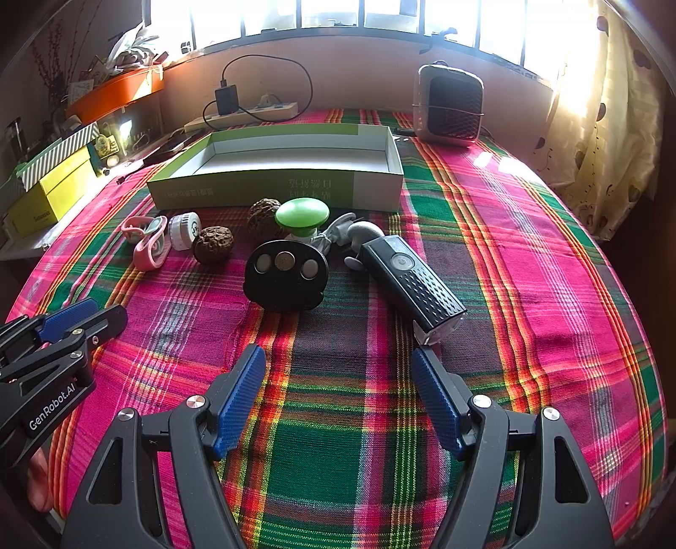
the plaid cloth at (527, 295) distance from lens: 14.7 centimetres
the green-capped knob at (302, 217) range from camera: 15.1 centimetres
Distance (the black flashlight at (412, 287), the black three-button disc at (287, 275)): 6.5 centimetres
